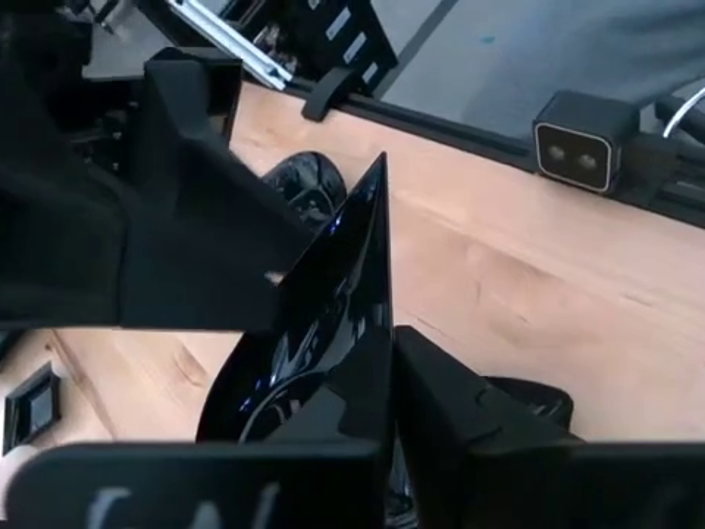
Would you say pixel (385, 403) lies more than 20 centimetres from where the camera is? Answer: No
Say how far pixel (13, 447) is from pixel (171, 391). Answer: 17.6 centimetres
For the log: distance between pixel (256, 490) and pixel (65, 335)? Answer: 52.7 centimetres
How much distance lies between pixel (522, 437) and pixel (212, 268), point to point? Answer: 7.0 centimetres
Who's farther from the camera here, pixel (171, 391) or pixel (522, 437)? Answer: Pixel (171, 391)
